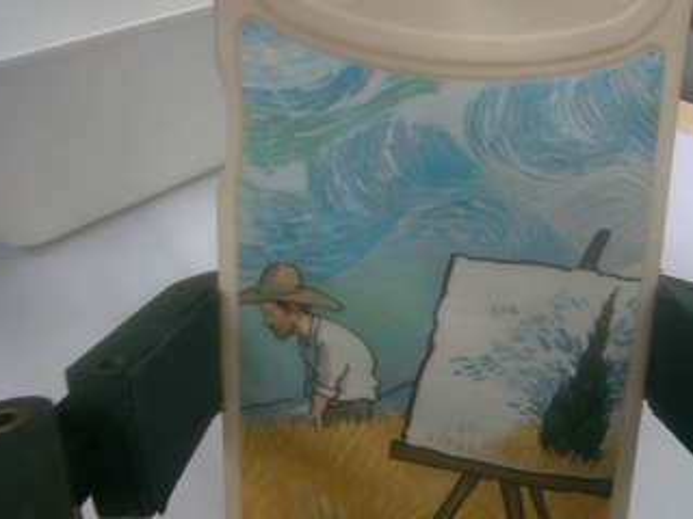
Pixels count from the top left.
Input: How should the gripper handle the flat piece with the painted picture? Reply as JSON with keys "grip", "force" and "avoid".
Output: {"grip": "hold by the two long side edges", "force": "light to moderate", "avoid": "scraping the printed face or bending the frame"}
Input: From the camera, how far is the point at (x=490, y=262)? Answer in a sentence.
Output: The camera is separated from the point at (x=490, y=262) by 6.8 cm.
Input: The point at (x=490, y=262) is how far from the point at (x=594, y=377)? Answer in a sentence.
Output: Between the point at (x=594, y=377) and the point at (x=490, y=262), the distance is 2.5 cm.
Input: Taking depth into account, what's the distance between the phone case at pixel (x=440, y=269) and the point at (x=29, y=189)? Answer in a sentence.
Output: The point at (x=29, y=189) lies at a distance from the phone case at pixel (x=440, y=269) of about 23.9 cm.
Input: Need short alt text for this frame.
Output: Gripper holding a case with painterly artwork
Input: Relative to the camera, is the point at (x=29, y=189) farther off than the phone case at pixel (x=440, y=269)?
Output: yes
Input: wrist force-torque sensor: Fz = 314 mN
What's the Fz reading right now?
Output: 314 mN
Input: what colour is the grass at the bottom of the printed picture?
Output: The grass is golden yellow.
